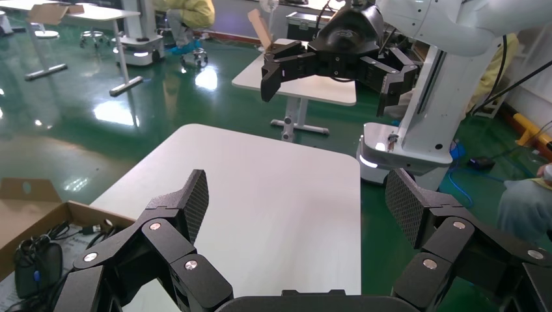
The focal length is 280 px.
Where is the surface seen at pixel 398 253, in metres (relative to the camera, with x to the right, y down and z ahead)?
(0.629, 0.488, 1.455)

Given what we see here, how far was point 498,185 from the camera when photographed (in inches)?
80.50

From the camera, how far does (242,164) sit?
77.8 centimetres

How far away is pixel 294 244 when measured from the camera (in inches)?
22.17

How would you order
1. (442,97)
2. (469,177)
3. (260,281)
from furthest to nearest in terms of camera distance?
(469,177) → (442,97) → (260,281)

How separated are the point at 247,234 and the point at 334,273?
7.32 inches

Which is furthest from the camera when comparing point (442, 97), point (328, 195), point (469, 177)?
point (469, 177)

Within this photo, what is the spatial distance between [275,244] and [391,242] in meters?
1.173

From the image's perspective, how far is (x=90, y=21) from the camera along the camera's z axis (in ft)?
7.250

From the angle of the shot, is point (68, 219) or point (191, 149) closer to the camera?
point (68, 219)

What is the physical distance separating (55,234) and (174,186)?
0.244 metres

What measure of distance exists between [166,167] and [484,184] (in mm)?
2229

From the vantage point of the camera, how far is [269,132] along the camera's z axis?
87.94 inches

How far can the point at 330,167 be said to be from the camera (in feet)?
2.617

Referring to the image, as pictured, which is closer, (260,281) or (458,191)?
(260,281)

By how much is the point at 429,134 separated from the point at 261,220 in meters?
1.359

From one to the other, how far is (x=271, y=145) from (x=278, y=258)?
16.17 inches

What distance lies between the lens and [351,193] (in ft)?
2.320

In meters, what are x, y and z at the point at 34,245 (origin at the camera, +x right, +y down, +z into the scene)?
(-0.385, 0.137, 0.445)

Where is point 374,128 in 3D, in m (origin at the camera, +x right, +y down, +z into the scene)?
(0.656, -0.209, 1.899)

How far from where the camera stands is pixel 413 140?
164.3cm

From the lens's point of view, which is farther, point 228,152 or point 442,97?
point 442,97

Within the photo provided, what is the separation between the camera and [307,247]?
55.7cm
